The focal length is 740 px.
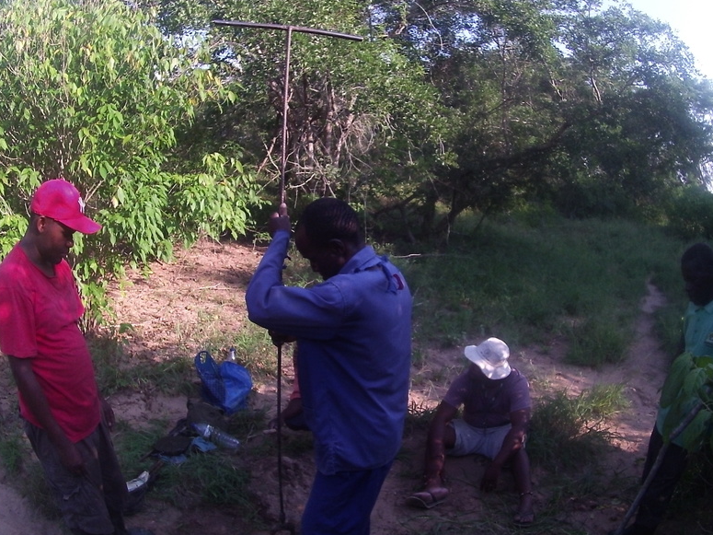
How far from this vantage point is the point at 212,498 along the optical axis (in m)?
4.19

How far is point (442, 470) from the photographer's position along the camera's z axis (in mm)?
4621

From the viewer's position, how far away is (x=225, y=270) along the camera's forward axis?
8.33 metres

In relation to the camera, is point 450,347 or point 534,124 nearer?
point 450,347

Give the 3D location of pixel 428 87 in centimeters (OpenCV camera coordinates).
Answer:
(86, -215, 892)

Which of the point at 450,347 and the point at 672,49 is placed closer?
the point at 450,347

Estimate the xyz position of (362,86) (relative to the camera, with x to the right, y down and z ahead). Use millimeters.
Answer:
(73, -2051, 8415)

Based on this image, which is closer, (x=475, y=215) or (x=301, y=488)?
(x=301, y=488)

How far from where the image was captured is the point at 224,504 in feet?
13.8

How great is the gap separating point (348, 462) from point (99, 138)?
13.1 ft

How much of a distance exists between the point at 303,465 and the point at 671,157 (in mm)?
9004

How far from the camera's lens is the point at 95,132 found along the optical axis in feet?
18.0

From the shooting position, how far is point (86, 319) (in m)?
5.92

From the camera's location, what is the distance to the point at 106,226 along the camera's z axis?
18.3ft

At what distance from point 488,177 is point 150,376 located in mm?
5856

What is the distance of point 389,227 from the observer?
1034 cm

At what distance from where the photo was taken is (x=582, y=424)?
5250mm

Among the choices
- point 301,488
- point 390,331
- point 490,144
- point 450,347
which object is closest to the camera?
point 390,331

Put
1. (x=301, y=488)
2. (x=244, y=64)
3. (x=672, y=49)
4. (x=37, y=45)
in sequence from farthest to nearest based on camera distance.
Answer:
(x=672, y=49)
(x=244, y=64)
(x=37, y=45)
(x=301, y=488)

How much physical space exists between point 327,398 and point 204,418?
102 inches

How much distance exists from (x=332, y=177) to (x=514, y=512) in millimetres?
5386

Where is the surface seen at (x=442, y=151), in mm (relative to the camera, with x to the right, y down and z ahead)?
(1055, -1430, 9173)

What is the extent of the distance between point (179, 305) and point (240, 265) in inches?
64.1
